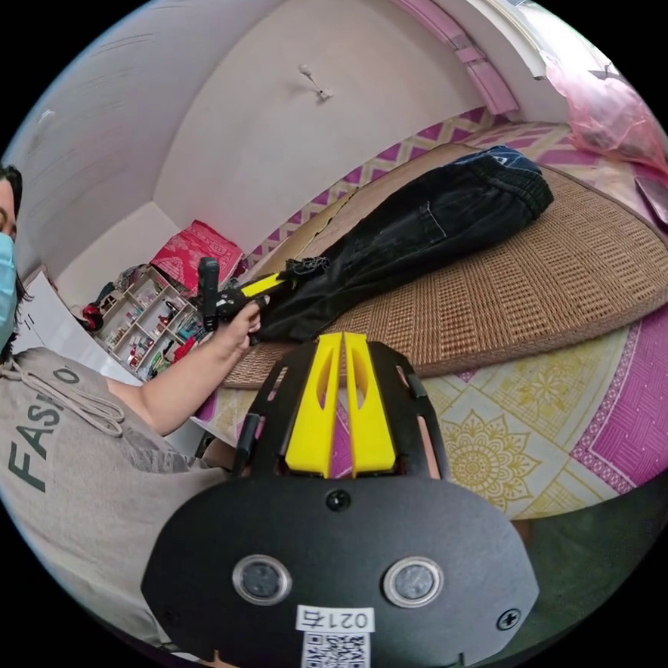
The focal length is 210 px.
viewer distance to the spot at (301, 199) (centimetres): 202.1
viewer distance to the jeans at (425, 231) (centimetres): 29.7
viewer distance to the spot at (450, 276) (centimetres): 24.2
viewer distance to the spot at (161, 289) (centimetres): 237.3
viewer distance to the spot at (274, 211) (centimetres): 220.7
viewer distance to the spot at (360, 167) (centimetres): 160.2
